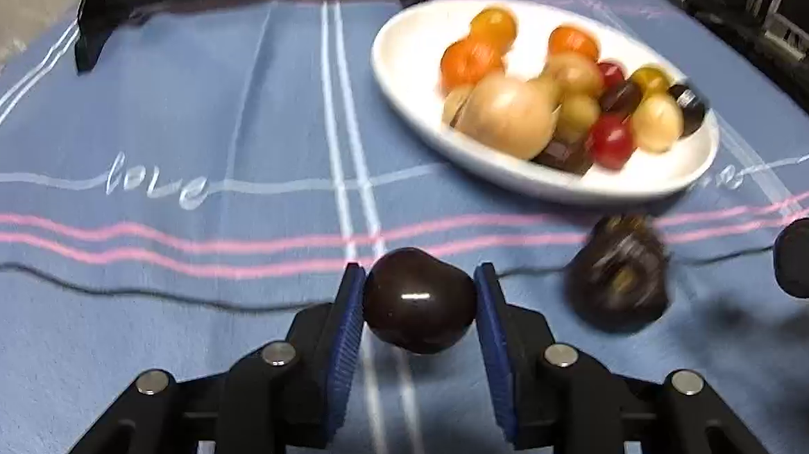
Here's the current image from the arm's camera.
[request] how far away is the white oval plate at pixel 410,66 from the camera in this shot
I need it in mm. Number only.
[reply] 308
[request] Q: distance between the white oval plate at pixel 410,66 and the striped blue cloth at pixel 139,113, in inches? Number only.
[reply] 7.9
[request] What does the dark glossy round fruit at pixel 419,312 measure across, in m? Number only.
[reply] 0.032
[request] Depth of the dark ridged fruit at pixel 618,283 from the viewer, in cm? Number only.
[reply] 16.1
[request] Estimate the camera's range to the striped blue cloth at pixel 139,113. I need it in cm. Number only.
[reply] 25.1
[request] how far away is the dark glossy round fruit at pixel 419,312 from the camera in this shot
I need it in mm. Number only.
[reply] 107
